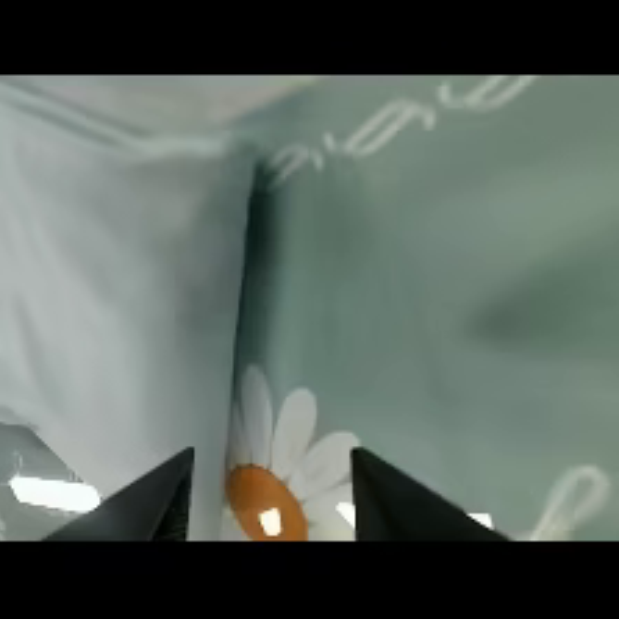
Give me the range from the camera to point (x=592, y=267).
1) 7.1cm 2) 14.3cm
2
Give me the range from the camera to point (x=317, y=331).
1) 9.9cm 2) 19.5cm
2
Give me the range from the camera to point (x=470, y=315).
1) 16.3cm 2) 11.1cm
1
